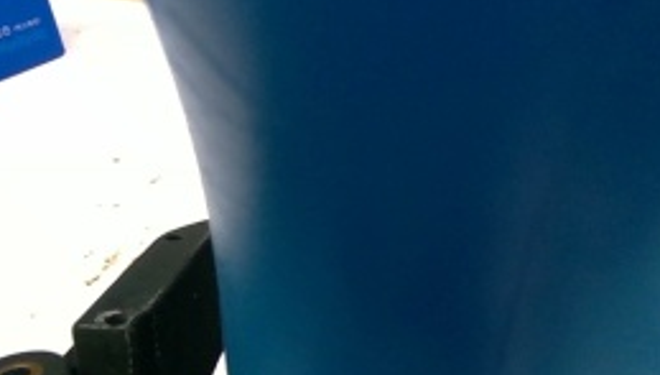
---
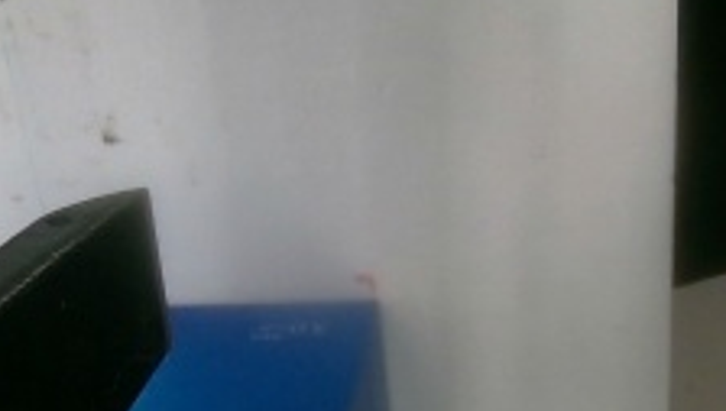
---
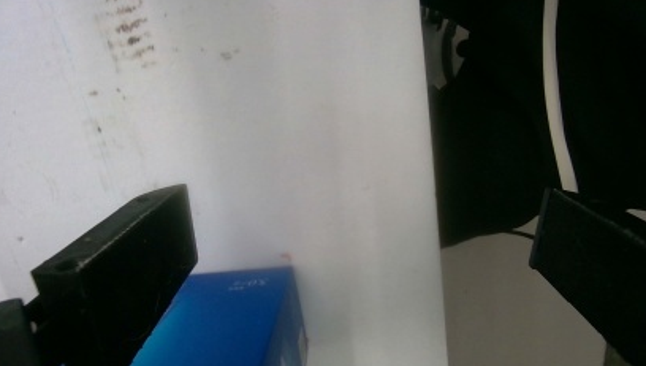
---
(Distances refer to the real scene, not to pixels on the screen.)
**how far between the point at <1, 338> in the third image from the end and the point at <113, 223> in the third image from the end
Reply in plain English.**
I'd say 2.6 inches.

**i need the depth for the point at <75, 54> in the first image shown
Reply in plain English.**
Maybe 16.3 inches.

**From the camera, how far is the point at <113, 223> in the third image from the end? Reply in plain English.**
Approximately 9.4 inches.

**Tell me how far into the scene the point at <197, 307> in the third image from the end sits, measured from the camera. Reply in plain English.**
I'd say 3.4 inches.

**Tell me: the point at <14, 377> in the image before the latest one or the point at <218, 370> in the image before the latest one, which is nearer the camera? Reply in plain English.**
I'd say the point at <14, 377> in the image before the latest one.

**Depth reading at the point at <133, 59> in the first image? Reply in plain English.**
15.7 inches, roughly.

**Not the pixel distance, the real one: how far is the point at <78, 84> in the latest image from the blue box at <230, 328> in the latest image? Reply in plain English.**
The distance is about 9.8 inches.

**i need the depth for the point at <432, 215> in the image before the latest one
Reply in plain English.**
Its depth is about 12.9 inches.

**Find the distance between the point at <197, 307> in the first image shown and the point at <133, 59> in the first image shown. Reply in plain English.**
roughly 13.7 inches

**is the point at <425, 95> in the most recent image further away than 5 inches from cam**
Yes.

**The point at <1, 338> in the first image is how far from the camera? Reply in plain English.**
It's 7.4 inches away.

